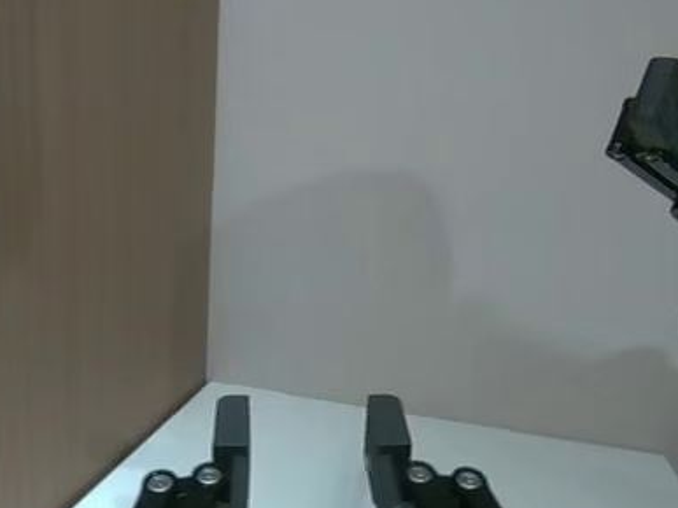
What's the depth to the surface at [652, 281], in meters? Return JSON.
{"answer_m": 0.687}
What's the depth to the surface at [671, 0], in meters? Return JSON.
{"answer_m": 0.625}
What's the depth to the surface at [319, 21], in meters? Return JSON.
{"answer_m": 0.673}
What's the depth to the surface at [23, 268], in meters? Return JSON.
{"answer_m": 0.435}
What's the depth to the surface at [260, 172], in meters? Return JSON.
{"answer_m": 0.717}
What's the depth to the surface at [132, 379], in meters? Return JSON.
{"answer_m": 0.614}
